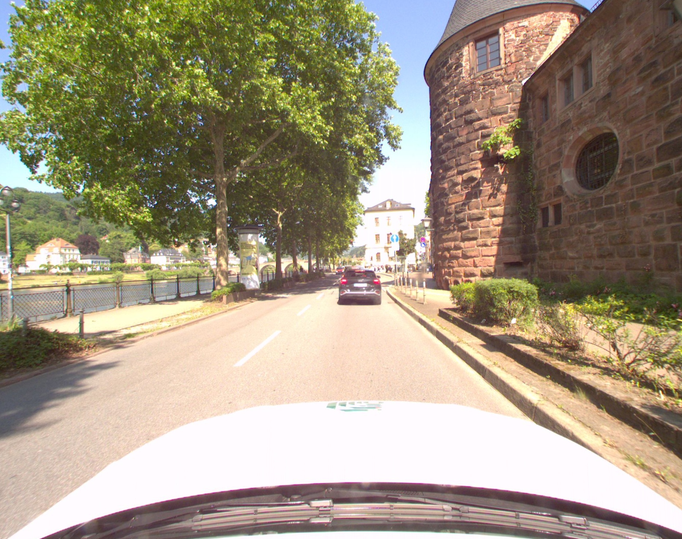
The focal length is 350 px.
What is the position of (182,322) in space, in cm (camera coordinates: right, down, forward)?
(-514, 171, 1167)

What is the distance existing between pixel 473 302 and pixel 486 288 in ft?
3.70

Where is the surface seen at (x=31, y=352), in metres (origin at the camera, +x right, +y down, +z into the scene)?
(-5.48, 1.44, 6.43)

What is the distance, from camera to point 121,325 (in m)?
10.9

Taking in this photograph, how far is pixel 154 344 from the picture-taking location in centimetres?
841

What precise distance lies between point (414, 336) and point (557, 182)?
9.57 metres

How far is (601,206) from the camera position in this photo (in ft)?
35.2

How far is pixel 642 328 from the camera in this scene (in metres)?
3.23

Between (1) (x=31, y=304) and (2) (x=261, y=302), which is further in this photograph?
(2) (x=261, y=302)

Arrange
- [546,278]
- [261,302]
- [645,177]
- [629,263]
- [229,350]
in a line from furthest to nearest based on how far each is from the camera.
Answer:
[261,302], [546,278], [629,263], [645,177], [229,350]

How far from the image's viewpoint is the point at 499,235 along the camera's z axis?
15085mm

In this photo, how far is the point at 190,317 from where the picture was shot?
12.9 meters

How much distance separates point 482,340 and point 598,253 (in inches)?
302

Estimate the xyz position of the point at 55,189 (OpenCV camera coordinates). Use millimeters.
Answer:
(-11308, -3136, 14355)

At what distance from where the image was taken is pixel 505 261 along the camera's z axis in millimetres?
14960

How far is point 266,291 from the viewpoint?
24432 mm

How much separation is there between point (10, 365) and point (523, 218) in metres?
16.2

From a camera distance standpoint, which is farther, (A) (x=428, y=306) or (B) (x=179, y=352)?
(A) (x=428, y=306)

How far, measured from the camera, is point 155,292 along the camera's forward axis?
58.8 feet

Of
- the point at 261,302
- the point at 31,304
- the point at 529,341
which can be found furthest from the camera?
the point at 261,302

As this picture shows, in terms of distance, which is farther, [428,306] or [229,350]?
[428,306]

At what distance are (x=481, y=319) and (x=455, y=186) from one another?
35.5ft

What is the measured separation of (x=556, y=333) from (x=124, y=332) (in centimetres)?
1038
